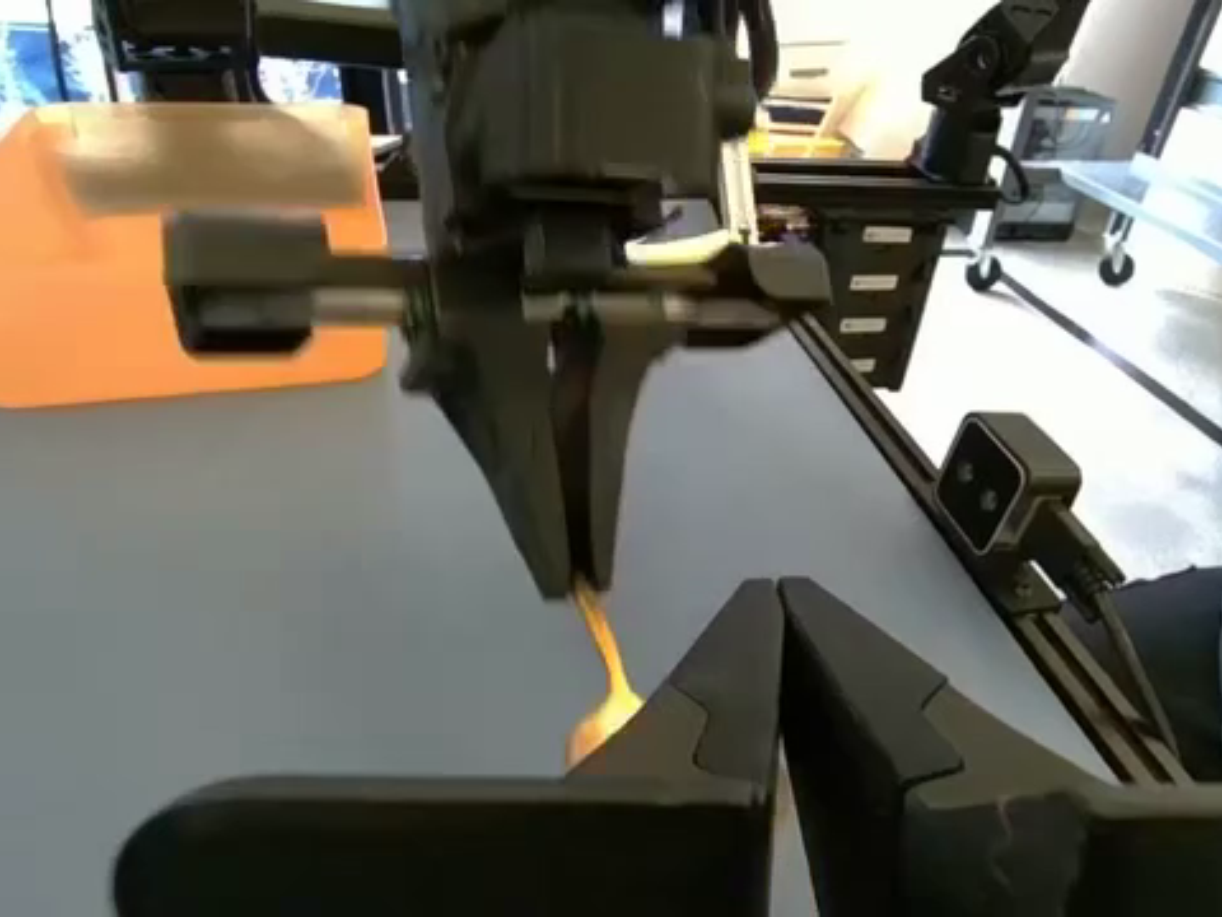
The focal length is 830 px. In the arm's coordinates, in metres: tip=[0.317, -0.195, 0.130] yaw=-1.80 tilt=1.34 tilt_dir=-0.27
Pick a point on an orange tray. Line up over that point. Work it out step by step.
Orange tray: at (44, 294)
Spot straight below the gripper: below the image
Gap right in the image: about -0.264 m
Gap up in the image: about 0.232 m
Image right, in the arm's axes = (cos(yaw), sin(yaw)) = (cos(-1.80), sin(-1.80)) = (-0.227, -0.974)
Image up, in the arm's axes = (-sin(yaw), cos(yaw)) = (0.974, -0.227)
Move = gap right * image right + gap up * image up = -0.264 * (-0.227, -0.974) + 0.232 * (0.974, -0.227) = (0.286, 0.204) m
Goal = tip + move = (0.317, -0.195) + (0.286, 0.204) = (0.603, 0.009) m
Length of the move = sqrt(0.286^2 + 0.204^2) = 0.351 m
Lined up before moving (within 0.02 m)? 0.351 >= 0.02, so no
